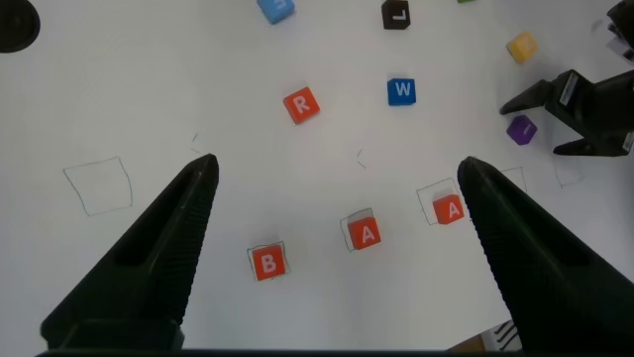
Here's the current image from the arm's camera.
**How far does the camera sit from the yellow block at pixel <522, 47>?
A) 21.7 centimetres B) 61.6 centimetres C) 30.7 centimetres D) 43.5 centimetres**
D) 43.5 centimetres

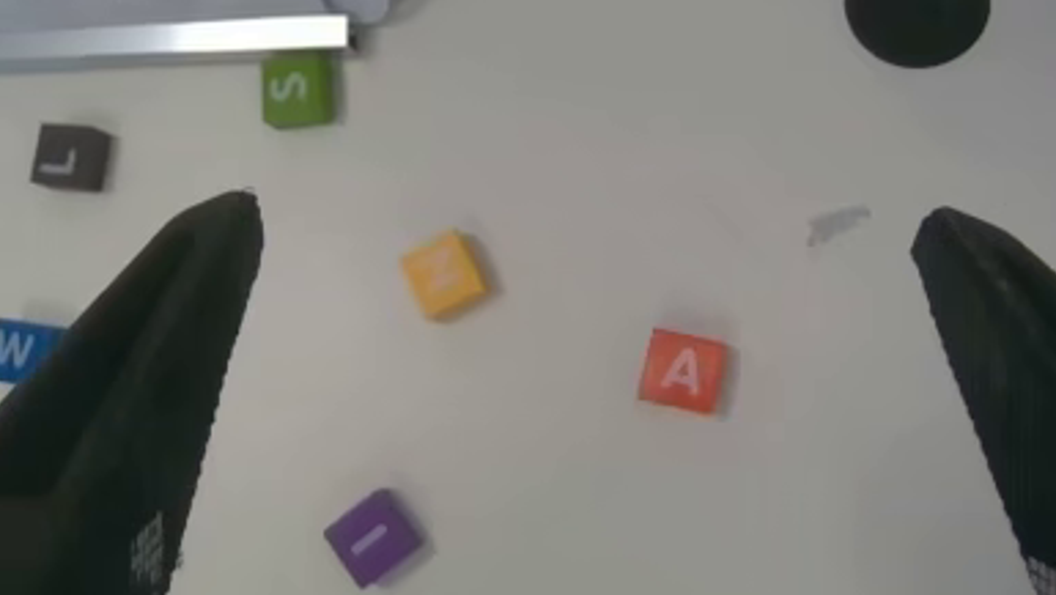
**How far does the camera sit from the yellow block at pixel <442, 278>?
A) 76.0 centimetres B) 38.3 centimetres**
B) 38.3 centimetres

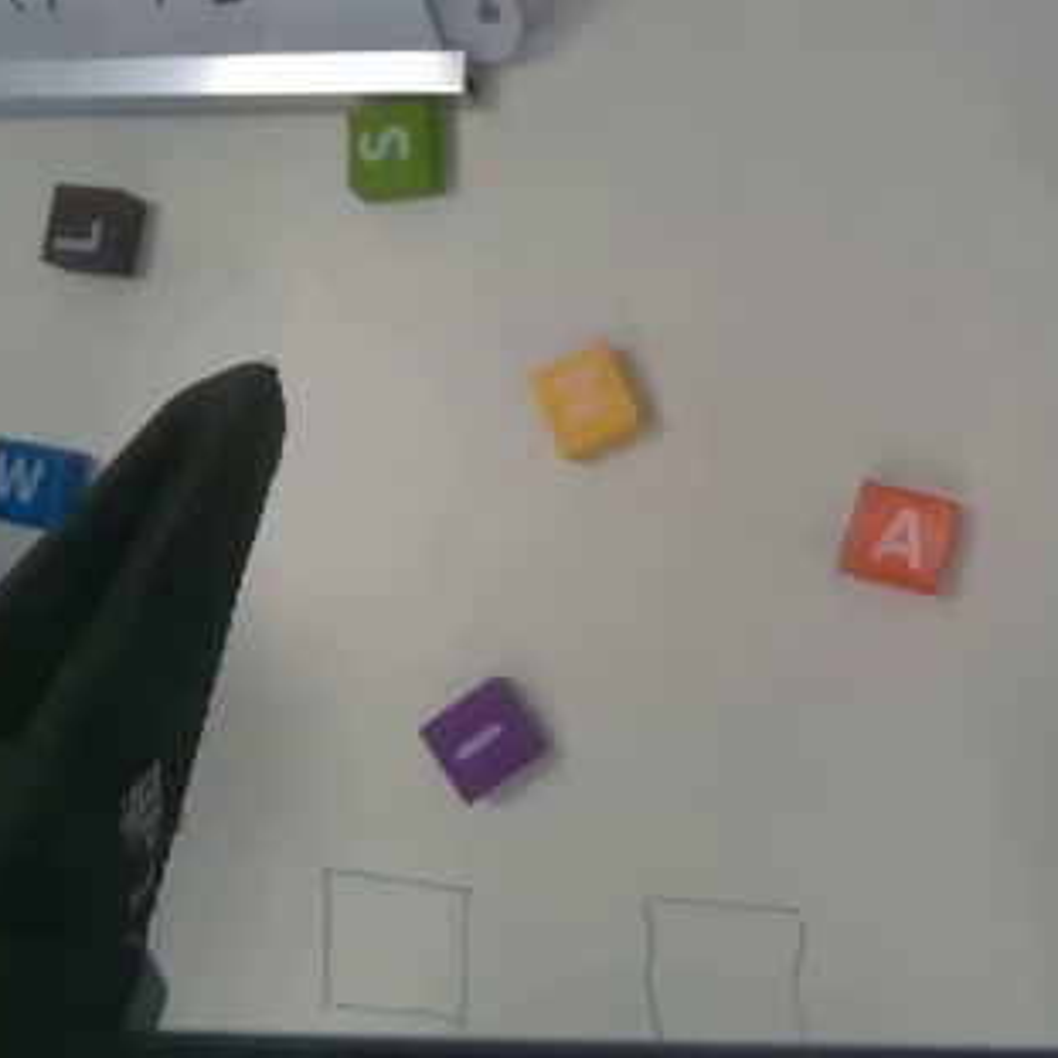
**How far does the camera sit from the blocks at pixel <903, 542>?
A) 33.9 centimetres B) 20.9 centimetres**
A) 33.9 centimetres

